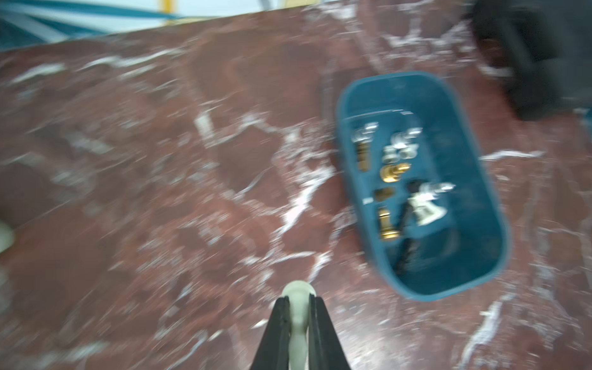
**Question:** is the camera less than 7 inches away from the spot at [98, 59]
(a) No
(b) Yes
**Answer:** (a) No

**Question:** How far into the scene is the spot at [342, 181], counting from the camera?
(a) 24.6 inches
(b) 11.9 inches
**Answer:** (b) 11.9 inches

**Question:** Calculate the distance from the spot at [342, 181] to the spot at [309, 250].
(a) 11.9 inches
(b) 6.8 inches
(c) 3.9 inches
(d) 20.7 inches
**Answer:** (c) 3.9 inches

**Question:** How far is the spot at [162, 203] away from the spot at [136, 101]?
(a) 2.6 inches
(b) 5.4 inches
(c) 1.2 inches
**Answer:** (b) 5.4 inches

